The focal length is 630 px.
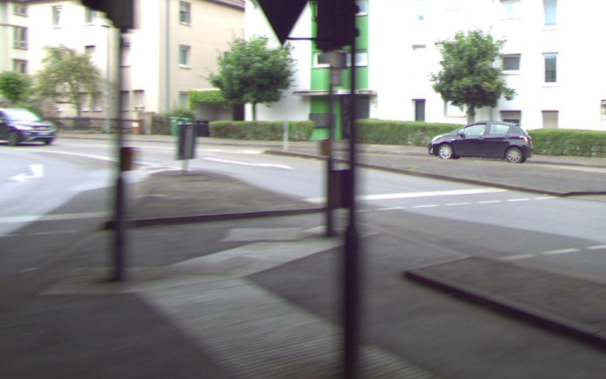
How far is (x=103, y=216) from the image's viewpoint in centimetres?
942

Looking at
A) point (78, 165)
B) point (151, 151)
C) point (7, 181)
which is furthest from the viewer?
point (151, 151)

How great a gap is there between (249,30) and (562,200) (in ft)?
96.1

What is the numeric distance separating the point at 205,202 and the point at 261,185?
2253 millimetres

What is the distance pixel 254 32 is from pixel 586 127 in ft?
60.7

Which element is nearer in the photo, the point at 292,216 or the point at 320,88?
the point at 292,216

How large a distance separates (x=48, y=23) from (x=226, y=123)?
19.9m

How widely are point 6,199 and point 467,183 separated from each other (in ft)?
28.5

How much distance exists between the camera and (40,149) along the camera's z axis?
25566 millimetres

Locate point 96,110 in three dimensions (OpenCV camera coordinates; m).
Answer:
(-13.74, -5.25, 44.23)

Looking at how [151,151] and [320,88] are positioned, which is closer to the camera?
[151,151]

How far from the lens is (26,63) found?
47.3m

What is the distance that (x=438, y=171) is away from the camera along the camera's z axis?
14.8 meters

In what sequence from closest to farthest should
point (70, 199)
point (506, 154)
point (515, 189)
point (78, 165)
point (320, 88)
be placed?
point (70, 199) → point (515, 189) → point (78, 165) → point (506, 154) → point (320, 88)

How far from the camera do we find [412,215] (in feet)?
30.2

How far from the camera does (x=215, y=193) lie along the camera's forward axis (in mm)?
10657

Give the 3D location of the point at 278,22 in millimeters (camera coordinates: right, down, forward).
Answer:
(-297, -1982, 7694)

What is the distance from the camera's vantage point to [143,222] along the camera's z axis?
8.59 meters

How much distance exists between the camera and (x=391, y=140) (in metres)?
29.5

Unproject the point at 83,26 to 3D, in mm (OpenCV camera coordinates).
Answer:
(-14854, -10802, 44333)

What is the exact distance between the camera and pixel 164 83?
137 feet

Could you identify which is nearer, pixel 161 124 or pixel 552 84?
pixel 552 84

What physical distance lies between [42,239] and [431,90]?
26.8 m
